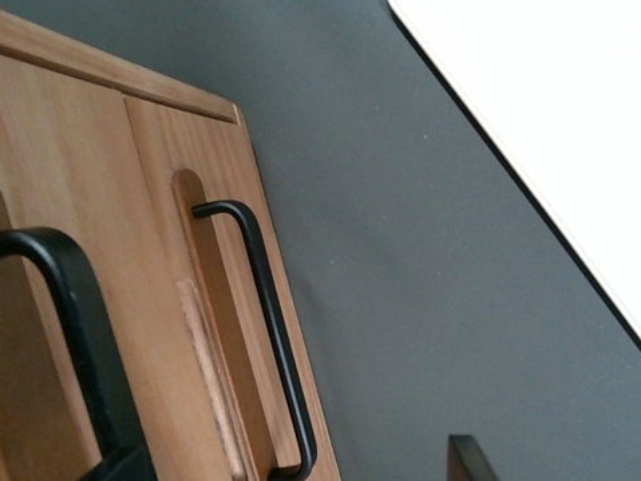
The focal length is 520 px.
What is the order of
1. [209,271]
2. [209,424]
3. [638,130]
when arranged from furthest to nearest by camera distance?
[638,130] → [209,271] → [209,424]

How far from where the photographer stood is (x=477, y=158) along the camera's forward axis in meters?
0.372

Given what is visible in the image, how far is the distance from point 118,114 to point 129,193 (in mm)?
39

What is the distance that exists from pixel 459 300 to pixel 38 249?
311mm

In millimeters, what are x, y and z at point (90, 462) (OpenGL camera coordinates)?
(-77, -74, -167)

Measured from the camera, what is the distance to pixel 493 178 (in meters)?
0.372

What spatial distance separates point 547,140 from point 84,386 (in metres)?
0.329

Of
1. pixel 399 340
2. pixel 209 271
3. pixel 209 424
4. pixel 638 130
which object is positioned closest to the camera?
pixel 209 424

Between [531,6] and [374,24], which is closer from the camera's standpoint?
[531,6]

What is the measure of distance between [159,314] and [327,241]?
0.632 feet

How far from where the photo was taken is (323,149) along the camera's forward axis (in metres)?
0.398

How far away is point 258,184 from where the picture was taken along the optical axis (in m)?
0.403

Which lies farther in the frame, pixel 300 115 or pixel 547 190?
pixel 300 115

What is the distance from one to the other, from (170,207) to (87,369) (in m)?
0.140

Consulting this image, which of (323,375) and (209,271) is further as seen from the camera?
(323,375)

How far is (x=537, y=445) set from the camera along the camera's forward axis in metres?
0.387

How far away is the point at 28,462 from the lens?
146mm

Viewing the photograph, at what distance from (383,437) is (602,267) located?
0.213 m

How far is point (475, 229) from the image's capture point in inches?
14.90

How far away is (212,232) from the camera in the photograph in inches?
11.80

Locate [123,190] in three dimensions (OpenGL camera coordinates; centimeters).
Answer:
(-8.8, 2.2, -23.1)

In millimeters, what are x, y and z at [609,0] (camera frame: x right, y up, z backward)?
(188, 155, -339)

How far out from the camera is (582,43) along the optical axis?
34.5cm
